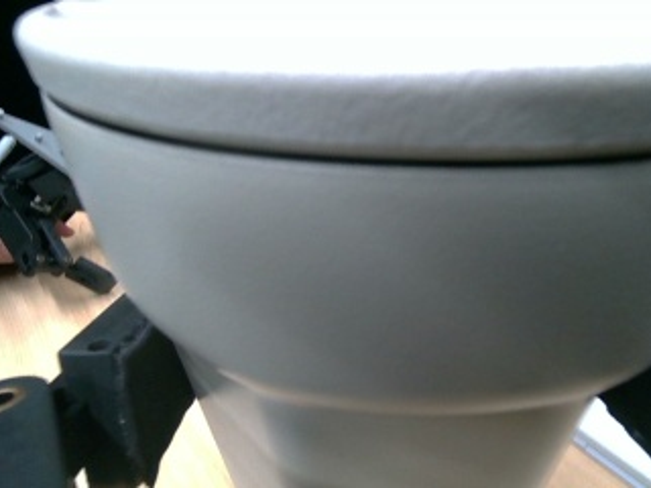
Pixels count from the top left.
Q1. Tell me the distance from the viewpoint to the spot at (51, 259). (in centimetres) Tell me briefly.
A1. That's 38.1 centimeters.

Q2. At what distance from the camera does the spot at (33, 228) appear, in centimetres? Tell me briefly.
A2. About 38.4 centimeters.

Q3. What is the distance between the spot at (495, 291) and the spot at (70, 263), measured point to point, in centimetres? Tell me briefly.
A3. Close to 41.9 centimeters.

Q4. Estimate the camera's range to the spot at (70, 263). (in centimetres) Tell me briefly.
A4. Depth: 38.9 centimeters.

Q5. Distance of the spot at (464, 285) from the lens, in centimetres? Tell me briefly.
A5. It's roughly 4.2 centimeters from the lens.

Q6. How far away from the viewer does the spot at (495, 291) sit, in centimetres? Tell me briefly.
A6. About 4.3 centimeters.

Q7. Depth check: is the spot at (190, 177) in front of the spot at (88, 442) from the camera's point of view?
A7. yes

